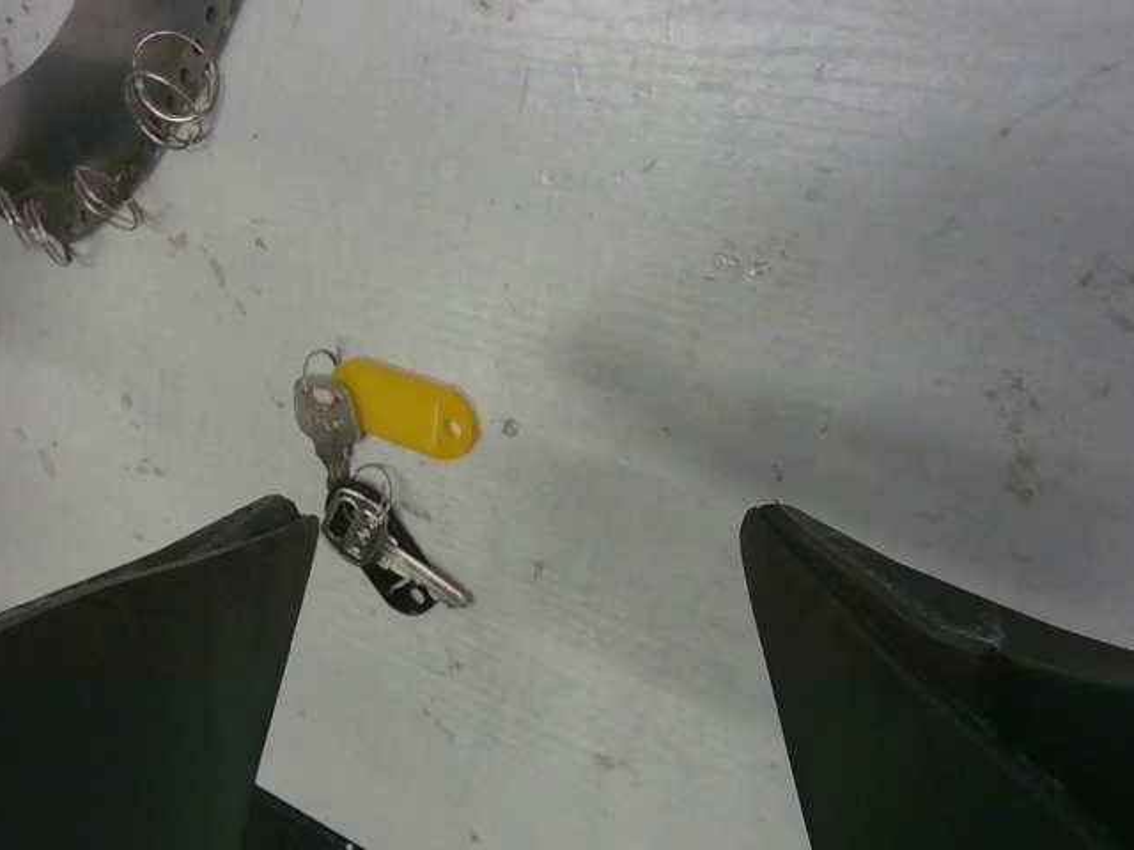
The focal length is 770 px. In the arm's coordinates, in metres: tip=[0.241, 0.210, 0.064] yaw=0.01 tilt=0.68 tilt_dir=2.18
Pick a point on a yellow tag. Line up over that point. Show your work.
Yellow tag: pixel (415, 411)
Where the gripper would land: (618, 429)
Error right in the image ≈ -0.059 m
Error up in the image ≈ -0.002 m
Image right, in the arm's axes = (cos(yaw), sin(yaw)) = (cos(0.01), sin(0.01)) = (1.000, 0.010)
Image up, in the arm's axes = (-sin(yaw), cos(yaw)) = (-0.010, 1.000)
Move = error right · image right + error up · image up = -0.059 · (1.000, 0.010) + (-0.002) · (-0.010, 1.000) = (-0.059, -0.003) m
Target = tip + move = (0.241, 0.210) + (-0.059, -0.003) = (0.182, 0.207) m
Distance to move = √((-0.059)² + (-0.003)²) = 0.059 m
Already lined up (within 0.02 m)? 0.059 ≥ 0.02, so no
